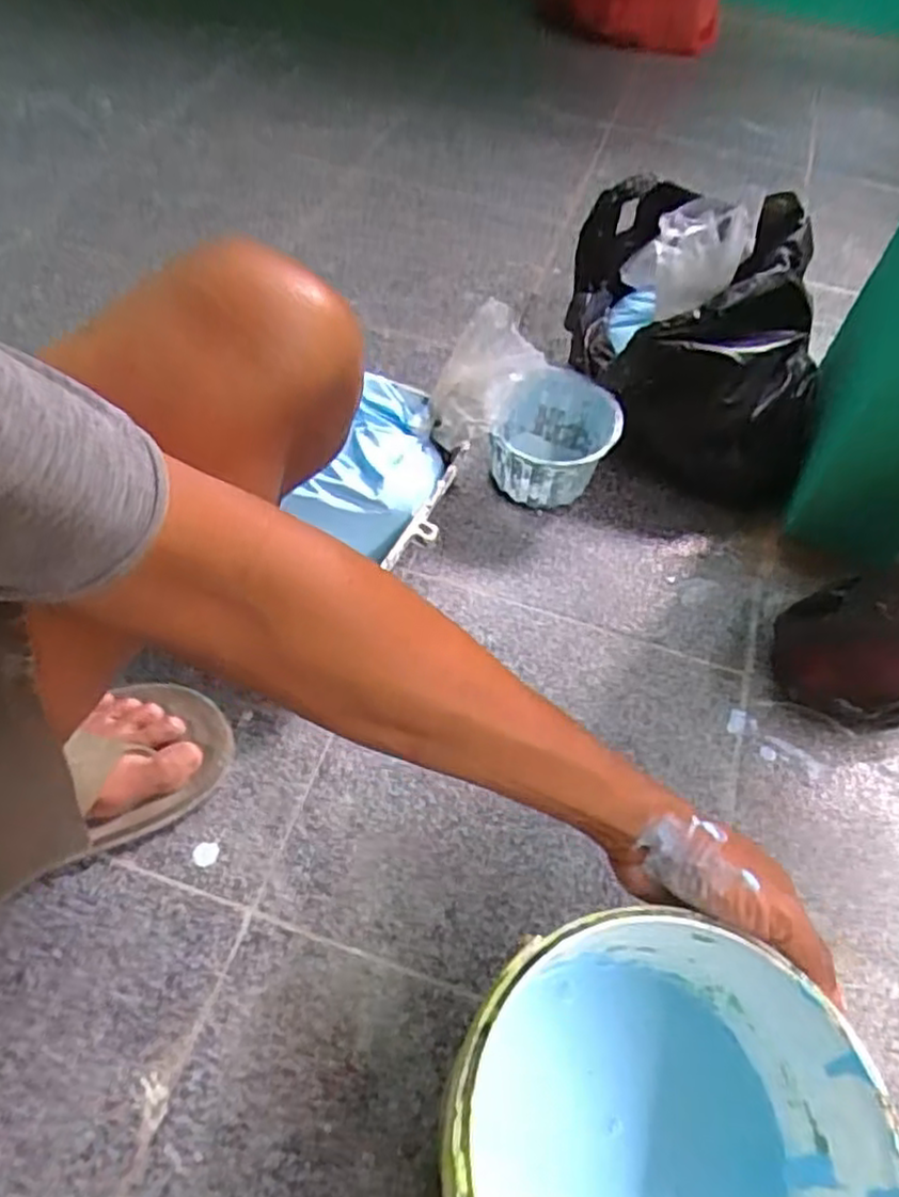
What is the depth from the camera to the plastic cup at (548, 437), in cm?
71.7
